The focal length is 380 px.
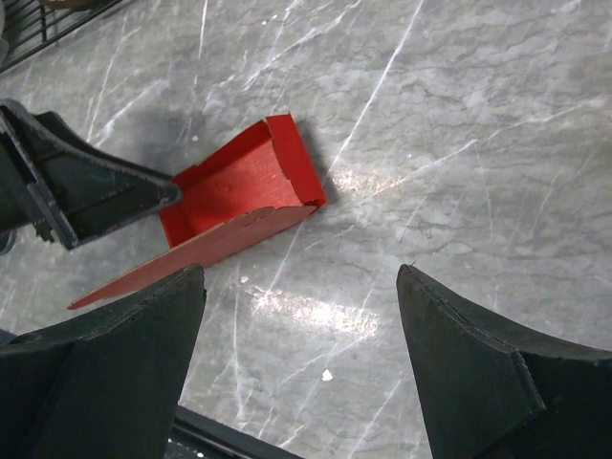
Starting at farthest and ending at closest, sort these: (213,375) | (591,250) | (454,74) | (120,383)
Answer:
(213,375) → (454,74) → (591,250) → (120,383)

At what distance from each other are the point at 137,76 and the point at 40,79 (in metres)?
0.165

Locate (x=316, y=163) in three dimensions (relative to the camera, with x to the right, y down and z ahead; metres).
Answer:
(0.002, -0.052, 0.307)

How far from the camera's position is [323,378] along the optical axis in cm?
29.9

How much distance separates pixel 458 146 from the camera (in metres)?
0.264

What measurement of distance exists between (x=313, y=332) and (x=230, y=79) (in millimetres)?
235

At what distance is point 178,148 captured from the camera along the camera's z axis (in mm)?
365

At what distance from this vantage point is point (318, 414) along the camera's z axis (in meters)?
0.300

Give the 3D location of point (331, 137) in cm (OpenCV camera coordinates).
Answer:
(1.5, -7.2, 30.2)

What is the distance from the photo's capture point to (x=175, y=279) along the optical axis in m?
0.123

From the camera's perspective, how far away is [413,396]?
10.68 inches

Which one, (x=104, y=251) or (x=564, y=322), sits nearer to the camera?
(x=564, y=322)

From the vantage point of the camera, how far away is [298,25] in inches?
12.47

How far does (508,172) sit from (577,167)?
0.039 m

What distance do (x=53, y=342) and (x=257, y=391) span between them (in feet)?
0.914

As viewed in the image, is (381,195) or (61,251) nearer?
(381,195)

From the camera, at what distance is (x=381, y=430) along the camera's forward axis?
28.0 centimetres

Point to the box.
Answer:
[239, 206]
